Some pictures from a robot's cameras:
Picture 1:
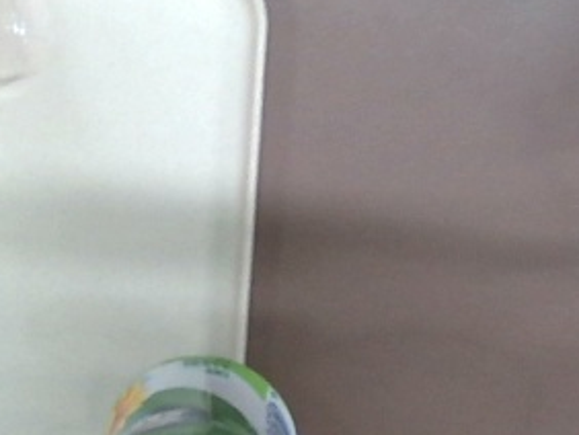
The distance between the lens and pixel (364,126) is 35.3 centimeters.
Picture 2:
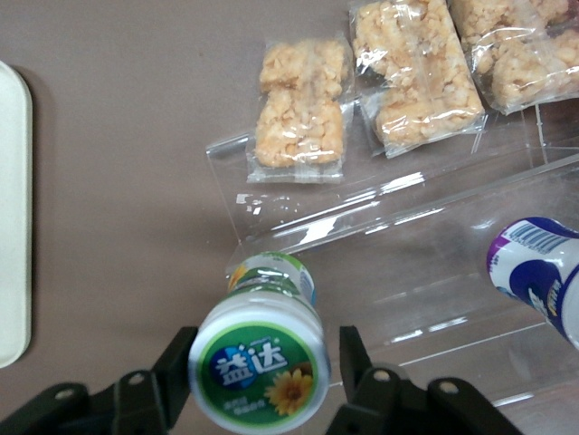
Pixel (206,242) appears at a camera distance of 29.8 centimeters.
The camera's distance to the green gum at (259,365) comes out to 12.7 centimeters.
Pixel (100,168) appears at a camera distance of 29.0 centimeters.
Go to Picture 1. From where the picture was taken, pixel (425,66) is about 34.8 centimeters away.
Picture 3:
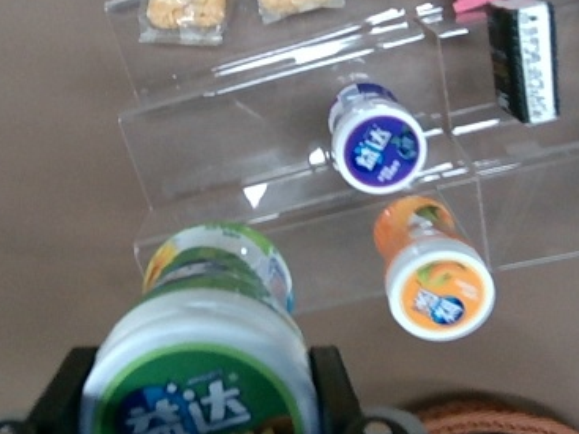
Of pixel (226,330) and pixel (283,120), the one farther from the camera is pixel (283,120).
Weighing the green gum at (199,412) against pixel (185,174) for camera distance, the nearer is the green gum at (199,412).
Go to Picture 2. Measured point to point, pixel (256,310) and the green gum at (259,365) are 2.1 centimeters apart.
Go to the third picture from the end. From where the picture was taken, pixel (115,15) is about 34.1 centimeters away.
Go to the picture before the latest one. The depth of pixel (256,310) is 12.6 centimeters.
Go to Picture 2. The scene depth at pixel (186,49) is 27.4 centimeters.
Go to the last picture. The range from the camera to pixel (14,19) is 49.3 centimeters.
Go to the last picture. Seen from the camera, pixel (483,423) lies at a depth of 60.2 centimeters.
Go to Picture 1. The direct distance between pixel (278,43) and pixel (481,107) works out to 9.2 centimeters.
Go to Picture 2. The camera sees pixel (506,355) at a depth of 31.1 centimeters.
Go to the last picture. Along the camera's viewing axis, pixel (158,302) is 14.0 centimeters out.
